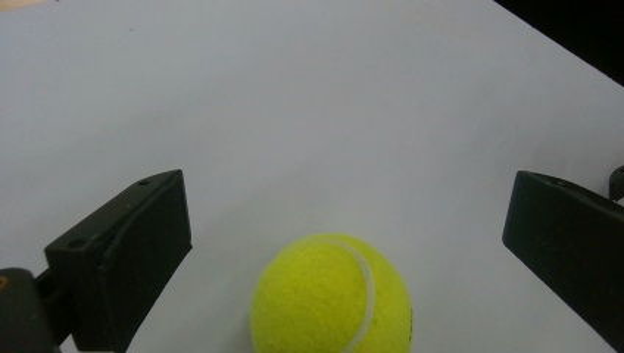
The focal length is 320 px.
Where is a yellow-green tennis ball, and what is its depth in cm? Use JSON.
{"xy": [331, 308], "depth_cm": 10.6}
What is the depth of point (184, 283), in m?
0.159
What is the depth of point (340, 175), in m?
0.211
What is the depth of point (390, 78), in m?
0.269
